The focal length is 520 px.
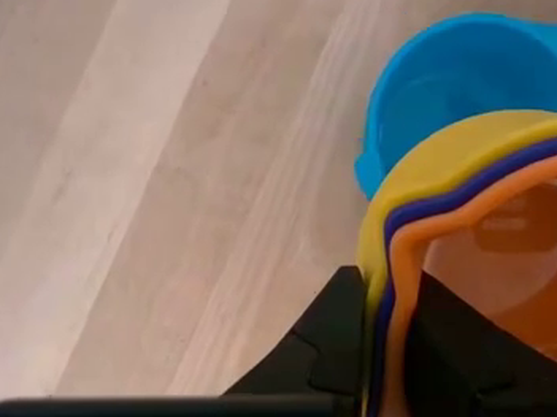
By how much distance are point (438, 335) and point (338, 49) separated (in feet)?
0.619

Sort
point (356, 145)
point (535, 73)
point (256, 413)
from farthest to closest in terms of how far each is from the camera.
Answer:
point (356, 145) → point (535, 73) → point (256, 413)

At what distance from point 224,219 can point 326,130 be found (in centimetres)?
6.2

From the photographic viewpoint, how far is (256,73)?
9.38 inches

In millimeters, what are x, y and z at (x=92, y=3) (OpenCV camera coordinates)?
(-83, -92, 239)

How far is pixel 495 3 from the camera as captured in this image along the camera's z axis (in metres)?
0.233

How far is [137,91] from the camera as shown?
24.0cm

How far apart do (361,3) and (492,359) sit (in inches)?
8.15

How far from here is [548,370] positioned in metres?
0.060

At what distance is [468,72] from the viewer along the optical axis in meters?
0.207

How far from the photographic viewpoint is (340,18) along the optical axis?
236 millimetres

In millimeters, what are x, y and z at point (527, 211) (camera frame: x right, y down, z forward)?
(60, 1, 117)

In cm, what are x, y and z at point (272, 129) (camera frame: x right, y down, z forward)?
(-0.2, -3.7, 23.9)

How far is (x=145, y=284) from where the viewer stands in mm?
244

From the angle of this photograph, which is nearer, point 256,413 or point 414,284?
point 256,413

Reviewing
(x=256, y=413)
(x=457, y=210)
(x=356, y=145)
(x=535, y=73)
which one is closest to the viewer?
(x=256, y=413)

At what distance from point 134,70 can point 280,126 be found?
70 mm

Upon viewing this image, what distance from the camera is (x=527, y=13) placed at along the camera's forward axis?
0.764 feet

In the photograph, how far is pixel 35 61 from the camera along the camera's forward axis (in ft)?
0.791

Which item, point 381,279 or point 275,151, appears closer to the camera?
point 381,279

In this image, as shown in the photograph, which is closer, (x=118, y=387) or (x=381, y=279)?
(x=381, y=279)

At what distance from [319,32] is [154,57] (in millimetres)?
76

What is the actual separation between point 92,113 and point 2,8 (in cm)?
6.1
